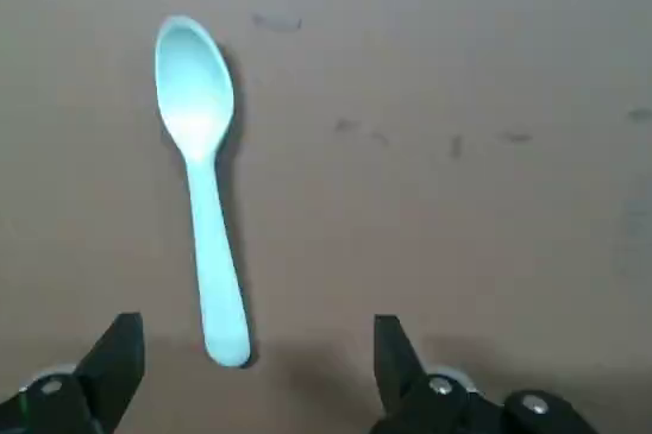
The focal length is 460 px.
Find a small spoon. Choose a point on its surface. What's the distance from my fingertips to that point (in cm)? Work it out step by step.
Where the fingertips would meet: pixel (261, 325), depth ≈ 15.6 cm
Small spoon: pixel (204, 186), depth ≈ 19.4 cm
Forward = object depth − fingertip depth = 19.4 − 15.6 = 3.8 cm
Right of the fingertips ≈ -2.6 cm
Down from the fingertips ≈ -4.5 cm
Total distance = √(forward² + right² + down²) = √(3.8² + (-2.6)² + (-4.5)²) = 6.4 cm
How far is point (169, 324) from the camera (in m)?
0.23
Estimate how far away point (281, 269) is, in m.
0.20
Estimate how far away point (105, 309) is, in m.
0.24
